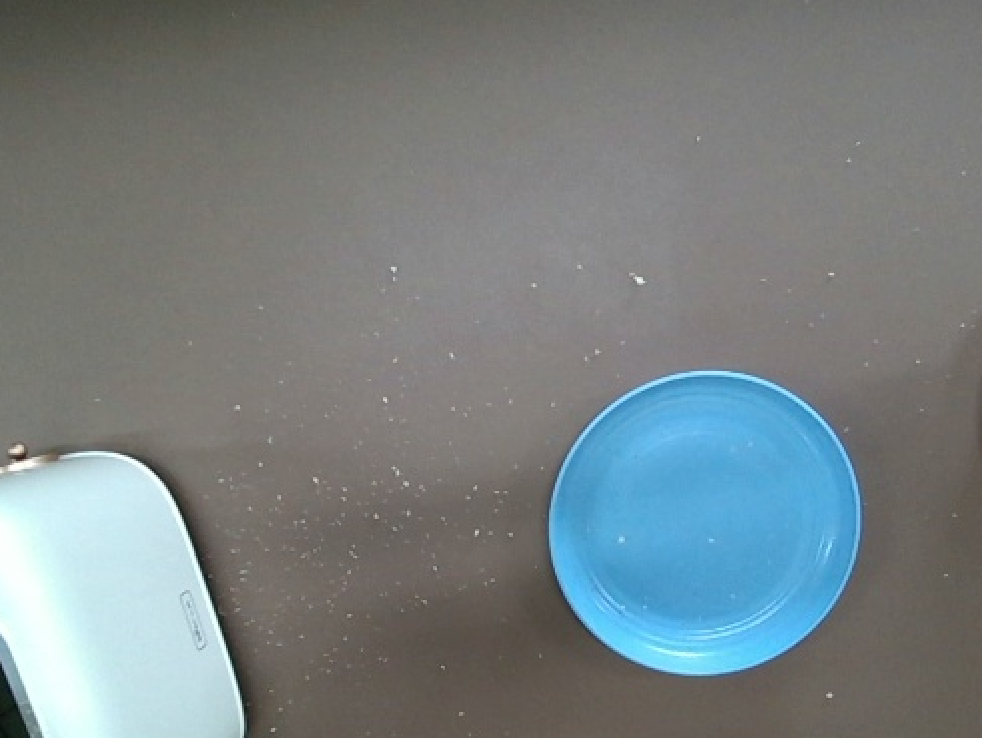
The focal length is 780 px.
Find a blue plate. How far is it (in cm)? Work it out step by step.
Position in the image: (706, 498)
Edges: (550, 523), (858, 523)
Size in pixels = 858 − 550 = 308 px
Real size ≈ 19.8 cm
Depth = focal length × real size ÷ size in pixels = 780 × 19.8 ÷ 308 = 50.1 cm
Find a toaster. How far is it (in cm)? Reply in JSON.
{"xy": [57, 636], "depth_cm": 36.1}
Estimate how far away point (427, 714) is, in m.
0.535
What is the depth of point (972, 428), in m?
0.510
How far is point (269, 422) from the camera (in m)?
0.501
